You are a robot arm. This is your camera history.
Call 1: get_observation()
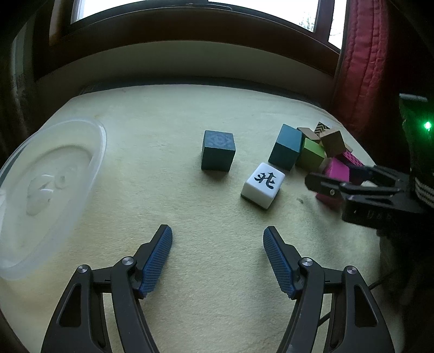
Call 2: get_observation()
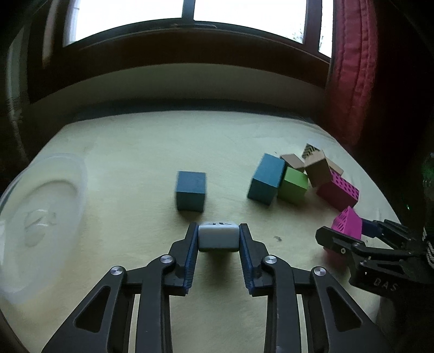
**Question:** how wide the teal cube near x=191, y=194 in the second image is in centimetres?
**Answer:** The estimated width of the teal cube near x=191, y=194 in the second image is 2.8 cm.

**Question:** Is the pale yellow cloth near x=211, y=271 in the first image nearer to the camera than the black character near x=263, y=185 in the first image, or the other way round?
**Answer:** For the black character near x=263, y=185 in the first image versus the pale yellow cloth near x=211, y=271 in the first image, closer to the camera is the pale yellow cloth.

